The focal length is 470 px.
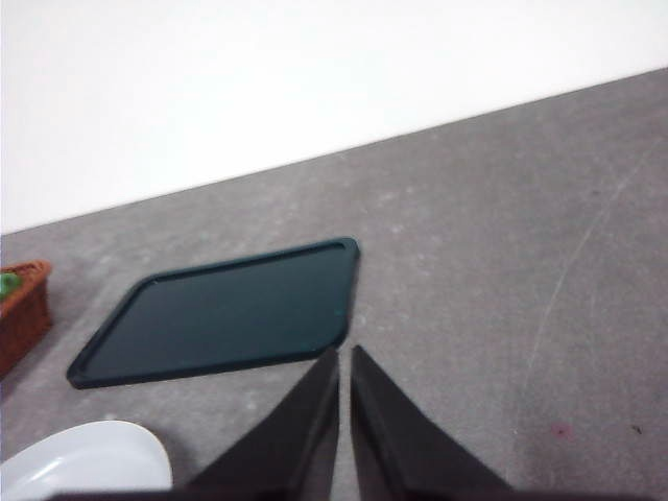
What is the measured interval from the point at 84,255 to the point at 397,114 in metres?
0.505

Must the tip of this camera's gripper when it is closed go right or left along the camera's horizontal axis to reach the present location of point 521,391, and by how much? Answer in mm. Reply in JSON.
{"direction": "right", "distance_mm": 107}

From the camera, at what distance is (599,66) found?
2.108 ft

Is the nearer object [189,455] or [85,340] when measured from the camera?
[189,455]

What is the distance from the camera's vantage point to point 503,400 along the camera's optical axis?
28.3cm

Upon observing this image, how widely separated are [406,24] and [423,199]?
0.275 m

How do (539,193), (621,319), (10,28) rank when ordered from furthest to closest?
(10,28), (539,193), (621,319)

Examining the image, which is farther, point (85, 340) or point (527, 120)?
point (527, 120)

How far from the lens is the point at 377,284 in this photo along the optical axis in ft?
1.368

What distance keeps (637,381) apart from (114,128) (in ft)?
2.547

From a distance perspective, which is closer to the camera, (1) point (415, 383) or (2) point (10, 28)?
(1) point (415, 383)

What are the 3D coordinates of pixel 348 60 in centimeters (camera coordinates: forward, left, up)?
(67.0, -0.8, 26.9)

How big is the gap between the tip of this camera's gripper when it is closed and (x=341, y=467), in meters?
0.185

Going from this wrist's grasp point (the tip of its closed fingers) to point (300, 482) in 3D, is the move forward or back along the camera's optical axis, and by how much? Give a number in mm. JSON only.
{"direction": "back", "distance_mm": 52}

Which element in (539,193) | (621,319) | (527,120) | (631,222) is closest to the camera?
(621,319)

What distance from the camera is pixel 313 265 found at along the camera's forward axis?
1.534ft

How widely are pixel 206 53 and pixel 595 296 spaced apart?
60.7cm

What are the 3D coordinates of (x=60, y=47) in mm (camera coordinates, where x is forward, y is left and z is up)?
(703, 421, 301)

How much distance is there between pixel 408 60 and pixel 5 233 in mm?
802

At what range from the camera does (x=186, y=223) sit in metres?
0.671

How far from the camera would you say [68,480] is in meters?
0.327

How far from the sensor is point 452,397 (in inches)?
11.63

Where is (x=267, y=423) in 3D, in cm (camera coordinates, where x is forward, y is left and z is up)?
(8.5, 1.3, -3.1)

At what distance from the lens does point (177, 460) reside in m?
0.319

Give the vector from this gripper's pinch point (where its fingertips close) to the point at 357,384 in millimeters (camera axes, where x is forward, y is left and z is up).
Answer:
(-23, -2, 1)

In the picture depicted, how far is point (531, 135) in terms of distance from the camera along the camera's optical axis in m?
0.581

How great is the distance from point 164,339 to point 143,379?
1.84 inches
